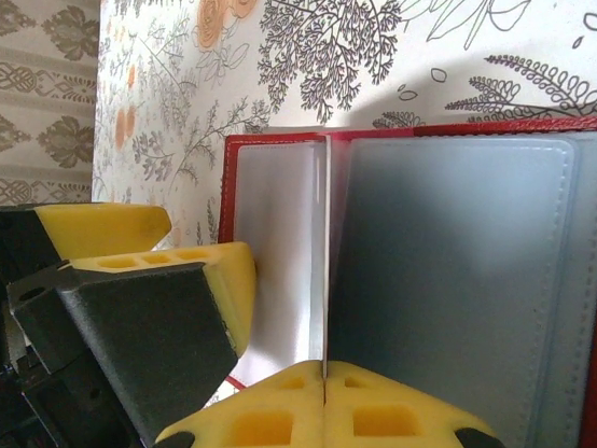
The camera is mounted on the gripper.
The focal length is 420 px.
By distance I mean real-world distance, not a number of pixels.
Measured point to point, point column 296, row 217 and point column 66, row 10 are 57.9 cm apart.
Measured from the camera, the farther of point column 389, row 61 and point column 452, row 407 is point column 389, row 61.
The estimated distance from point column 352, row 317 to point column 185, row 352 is 4.9 cm.
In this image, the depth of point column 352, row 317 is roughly 11.8 cm.
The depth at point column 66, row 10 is 55.2 cm.
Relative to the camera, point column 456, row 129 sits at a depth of 9.7 cm.
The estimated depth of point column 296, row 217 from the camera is 14.0 cm.
